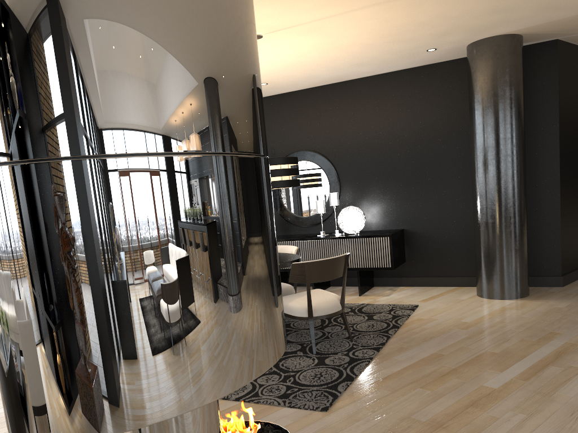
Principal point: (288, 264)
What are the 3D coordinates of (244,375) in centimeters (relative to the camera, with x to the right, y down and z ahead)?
(-12, 29, 129)

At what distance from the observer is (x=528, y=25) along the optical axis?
4765mm

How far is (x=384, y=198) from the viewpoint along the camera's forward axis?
256 inches

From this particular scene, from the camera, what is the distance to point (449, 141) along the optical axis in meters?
6.03

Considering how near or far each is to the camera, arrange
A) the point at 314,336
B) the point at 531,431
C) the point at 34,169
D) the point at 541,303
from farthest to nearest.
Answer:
the point at 541,303 → the point at 314,336 → the point at 531,431 → the point at 34,169

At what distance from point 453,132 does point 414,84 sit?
76cm

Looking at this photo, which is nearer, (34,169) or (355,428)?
(34,169)

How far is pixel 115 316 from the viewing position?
3.47 feet

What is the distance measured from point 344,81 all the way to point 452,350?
157 inches

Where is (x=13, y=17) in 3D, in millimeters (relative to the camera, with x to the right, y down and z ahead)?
(-521, -467, 941)

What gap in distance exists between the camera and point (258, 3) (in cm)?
359

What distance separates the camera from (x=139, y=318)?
108cm

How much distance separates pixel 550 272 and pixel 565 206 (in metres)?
0.77

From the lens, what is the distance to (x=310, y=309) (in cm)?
418

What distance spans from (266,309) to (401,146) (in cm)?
538

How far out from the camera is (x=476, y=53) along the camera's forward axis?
203 inches

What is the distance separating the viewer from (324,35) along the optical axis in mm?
4477

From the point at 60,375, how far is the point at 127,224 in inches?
13.6

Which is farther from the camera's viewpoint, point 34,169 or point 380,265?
point 380,265

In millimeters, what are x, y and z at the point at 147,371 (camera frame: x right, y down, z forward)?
(-311, 236, 1097)

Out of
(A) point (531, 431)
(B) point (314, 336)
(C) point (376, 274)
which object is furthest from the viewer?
(C) point (376, 274)

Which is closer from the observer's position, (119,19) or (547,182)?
(119,19)

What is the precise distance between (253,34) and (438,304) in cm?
459
